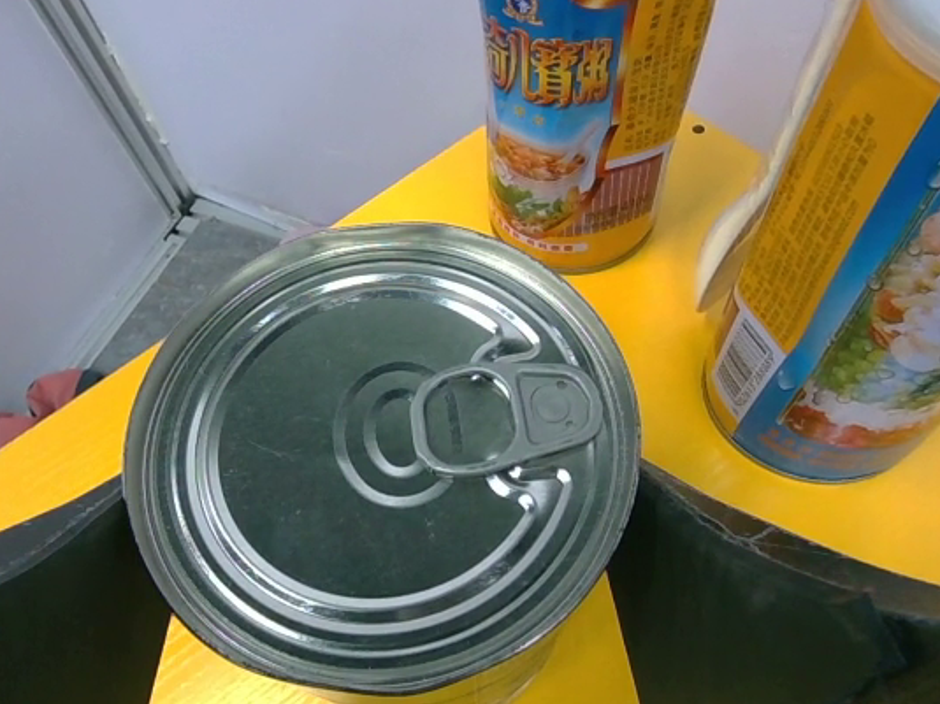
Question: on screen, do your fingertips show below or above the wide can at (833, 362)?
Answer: below

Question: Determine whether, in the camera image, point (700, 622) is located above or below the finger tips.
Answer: below

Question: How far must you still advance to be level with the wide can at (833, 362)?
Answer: approx. 2.3 centimeters

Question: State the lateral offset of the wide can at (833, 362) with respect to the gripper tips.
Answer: right: 10.3 centimeters

